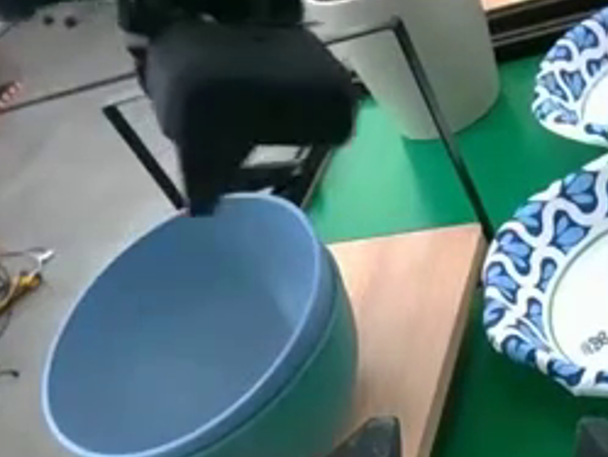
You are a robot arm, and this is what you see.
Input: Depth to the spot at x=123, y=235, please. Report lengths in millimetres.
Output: 2807 millimetres or so.
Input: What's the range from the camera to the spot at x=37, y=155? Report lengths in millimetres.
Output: Its depth is about 3766 millimetres.
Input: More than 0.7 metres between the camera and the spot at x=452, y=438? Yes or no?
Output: no
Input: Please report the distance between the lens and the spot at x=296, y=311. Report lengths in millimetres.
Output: About 411 millimetres from the camera.
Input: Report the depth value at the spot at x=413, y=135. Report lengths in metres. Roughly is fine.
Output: The spot at x=413, y=135 sits about 0.66 metres away.
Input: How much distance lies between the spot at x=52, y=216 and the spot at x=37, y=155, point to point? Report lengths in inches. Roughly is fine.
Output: Around 26 inches, point to point.
